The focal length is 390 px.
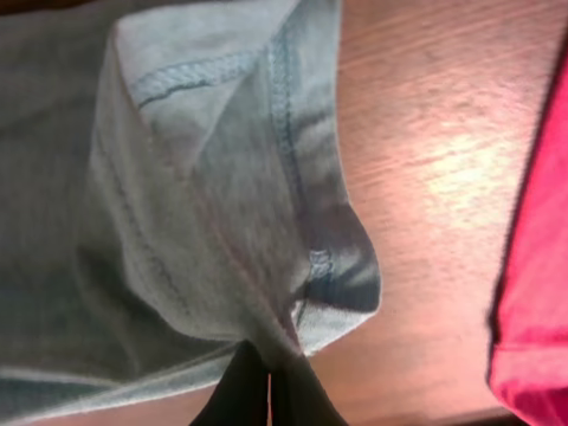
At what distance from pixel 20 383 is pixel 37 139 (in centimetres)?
14.2

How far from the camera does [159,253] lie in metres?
0.152

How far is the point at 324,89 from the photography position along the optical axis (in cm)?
13.3

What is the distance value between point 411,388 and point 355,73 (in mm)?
214

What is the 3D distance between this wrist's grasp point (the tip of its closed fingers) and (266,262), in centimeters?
6.3

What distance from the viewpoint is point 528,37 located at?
5.14 inches

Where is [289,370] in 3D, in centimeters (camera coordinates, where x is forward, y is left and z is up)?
(7.1, -0.1, -2.9)

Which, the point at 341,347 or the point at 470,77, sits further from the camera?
the point at 341,347

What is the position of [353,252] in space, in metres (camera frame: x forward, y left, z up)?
(0.169, -0.030, -0.017)

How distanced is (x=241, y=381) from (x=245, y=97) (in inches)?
3.69

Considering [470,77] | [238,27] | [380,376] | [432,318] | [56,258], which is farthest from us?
[380,376]

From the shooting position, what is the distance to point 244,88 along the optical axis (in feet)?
0.421

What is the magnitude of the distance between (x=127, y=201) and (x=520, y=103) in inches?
5.96

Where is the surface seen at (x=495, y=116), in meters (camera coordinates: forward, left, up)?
(0.147, -0.079, 0.036)

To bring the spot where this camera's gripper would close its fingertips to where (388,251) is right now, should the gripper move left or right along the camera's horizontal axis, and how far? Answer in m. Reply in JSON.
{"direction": "right", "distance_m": 0.053}

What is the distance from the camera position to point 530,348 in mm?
231

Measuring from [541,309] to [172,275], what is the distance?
19.5 cm

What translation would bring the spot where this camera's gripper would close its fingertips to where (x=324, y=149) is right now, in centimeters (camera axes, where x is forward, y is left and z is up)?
(5.2, -2.0, 5.9)

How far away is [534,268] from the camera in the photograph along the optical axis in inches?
7.63

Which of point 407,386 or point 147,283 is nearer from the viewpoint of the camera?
point 147,283

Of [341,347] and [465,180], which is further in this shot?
[341,347]

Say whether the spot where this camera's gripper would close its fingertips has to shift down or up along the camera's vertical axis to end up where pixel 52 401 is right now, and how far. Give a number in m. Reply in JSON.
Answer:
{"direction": "down", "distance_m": 0.067}

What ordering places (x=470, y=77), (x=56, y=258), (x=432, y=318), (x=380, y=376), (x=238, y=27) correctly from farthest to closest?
1. (x=380, y=376)
2. (x=432, y=318)
3. (x=56, y=258)
4. (x=470, y=77)
5. (x=238, y=27)

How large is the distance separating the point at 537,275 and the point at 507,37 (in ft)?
0.406

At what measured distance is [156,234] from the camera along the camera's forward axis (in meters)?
0.148

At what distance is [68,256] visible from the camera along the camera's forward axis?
16.1 cm

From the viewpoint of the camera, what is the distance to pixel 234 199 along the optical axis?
0.146m
